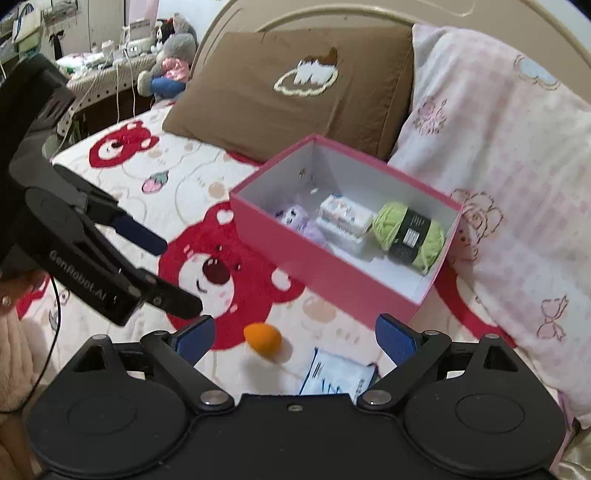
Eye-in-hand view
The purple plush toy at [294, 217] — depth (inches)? It's 16.5in away.
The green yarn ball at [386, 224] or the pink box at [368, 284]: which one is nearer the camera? the pink box
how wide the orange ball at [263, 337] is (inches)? 1.9in, roughly.
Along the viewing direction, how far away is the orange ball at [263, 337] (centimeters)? Roughly 32.0cm.
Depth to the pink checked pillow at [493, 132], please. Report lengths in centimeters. Depth: 28.4cm.
